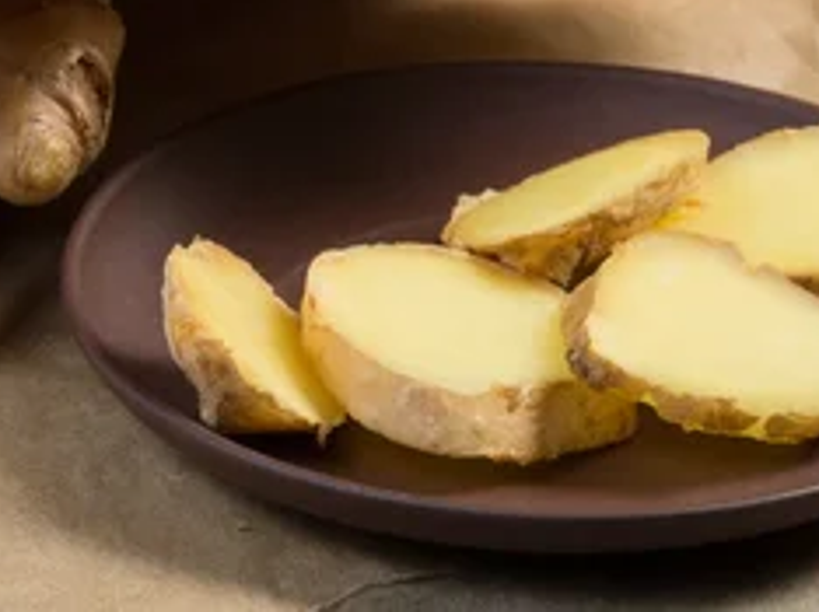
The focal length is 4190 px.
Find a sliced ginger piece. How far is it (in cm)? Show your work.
Location: (453, 354)
Edge pixels: (306, 288), (628, 435)
Size in pixels = sqrt((628 - 306)^2 + (435 - 288)^2) = 354 px
True size: about 4.5 cm
Depth = focal length * true size / size in pixels = 4190 * 4.5 / 354 = 53.3 cm
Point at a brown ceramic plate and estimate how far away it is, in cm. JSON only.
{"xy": [414, 190], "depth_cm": 60.6}
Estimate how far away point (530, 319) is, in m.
0.546
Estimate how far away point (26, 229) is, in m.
0.614
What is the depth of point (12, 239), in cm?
61.1
